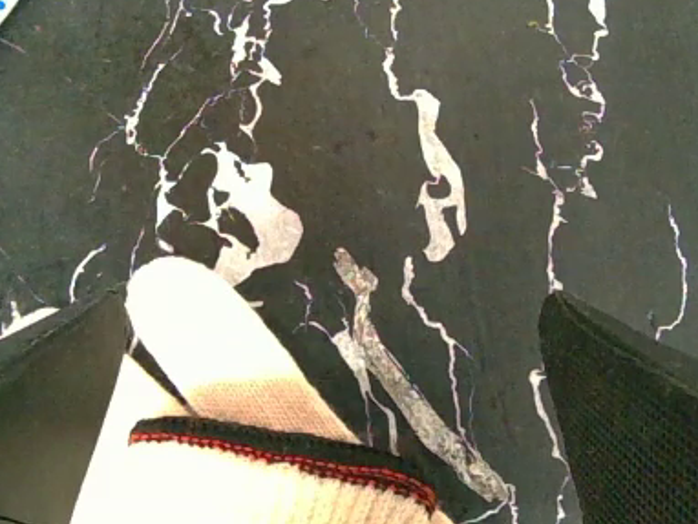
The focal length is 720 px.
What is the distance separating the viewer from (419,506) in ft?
0.523

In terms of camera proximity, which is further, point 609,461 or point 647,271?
point 647,271

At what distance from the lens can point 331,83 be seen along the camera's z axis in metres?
0.209

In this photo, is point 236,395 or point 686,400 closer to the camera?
point 686,400

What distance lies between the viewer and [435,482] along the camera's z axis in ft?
0.586

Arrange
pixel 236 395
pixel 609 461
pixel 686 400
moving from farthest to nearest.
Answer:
pixel 236 395 → pixel 609 461 → pixel 686 400

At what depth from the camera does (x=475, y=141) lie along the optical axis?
205 millimetres

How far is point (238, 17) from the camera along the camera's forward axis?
21.4 centimetres

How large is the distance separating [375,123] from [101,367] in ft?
0.348

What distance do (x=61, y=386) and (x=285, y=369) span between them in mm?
69

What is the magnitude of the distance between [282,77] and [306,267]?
59 millimetres

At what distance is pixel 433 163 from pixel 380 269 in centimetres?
3.5

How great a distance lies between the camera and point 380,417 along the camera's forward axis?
183 millimetres

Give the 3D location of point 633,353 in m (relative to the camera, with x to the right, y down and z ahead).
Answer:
(0.042, 0.014, 0.108)

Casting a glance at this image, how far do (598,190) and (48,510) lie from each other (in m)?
0.159

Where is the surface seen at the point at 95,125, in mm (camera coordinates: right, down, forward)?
(-73, -39, 202)

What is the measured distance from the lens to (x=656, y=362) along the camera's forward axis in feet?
0.342

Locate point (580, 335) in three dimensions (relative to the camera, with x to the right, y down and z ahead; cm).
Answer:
(4.1, 1.3, 12.8)

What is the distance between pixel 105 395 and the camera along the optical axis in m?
0.141

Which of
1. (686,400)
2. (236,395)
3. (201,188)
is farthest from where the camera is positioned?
(201,188)

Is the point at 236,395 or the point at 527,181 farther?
the point at 527,181

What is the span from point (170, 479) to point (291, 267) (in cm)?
6.1

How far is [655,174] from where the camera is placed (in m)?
0.204
